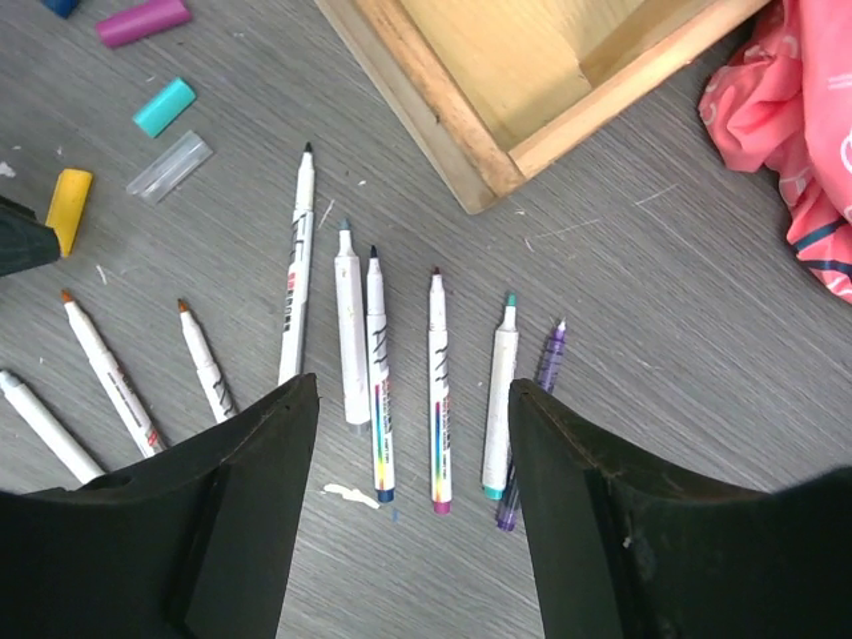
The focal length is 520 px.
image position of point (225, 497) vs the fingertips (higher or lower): Lower
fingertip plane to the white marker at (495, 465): 4.2 centimetres
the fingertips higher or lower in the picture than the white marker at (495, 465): Higher
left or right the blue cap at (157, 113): Left
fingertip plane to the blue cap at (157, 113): 15.4 centimetres
